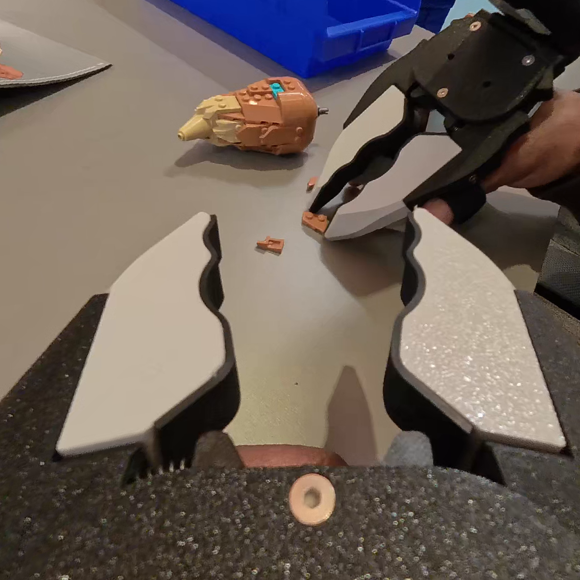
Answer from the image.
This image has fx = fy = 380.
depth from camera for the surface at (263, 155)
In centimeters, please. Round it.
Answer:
28 cm.
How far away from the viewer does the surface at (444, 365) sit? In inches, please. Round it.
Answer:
3 in.
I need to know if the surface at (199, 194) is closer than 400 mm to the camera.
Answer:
Yep.
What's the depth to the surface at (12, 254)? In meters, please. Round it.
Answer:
0.19 m.
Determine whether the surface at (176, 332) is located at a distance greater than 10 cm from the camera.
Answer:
Nope.
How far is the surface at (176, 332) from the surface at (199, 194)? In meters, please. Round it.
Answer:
0.18 m.
